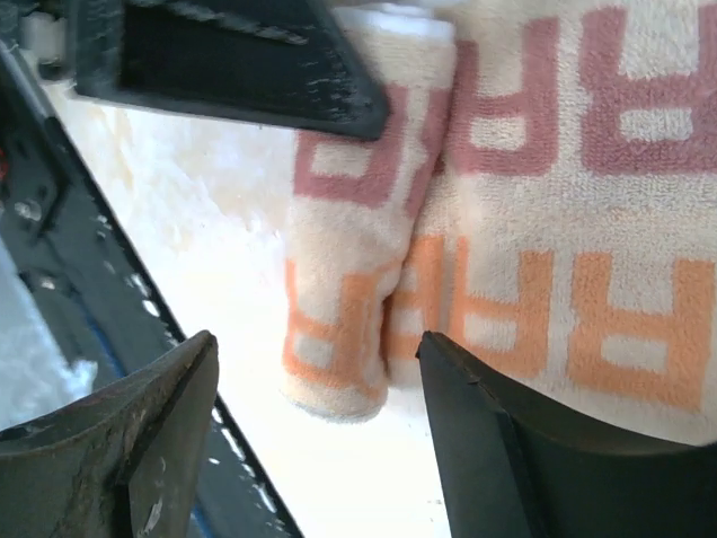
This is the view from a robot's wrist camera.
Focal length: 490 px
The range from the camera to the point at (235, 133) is 22.4 centimeters.
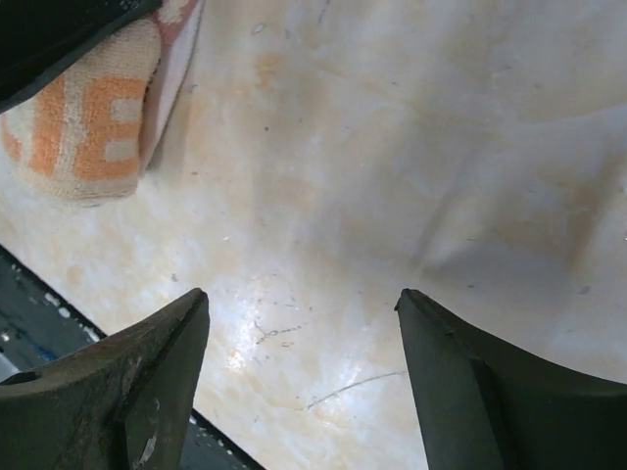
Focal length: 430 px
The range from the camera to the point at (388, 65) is 13.8 centimeters.
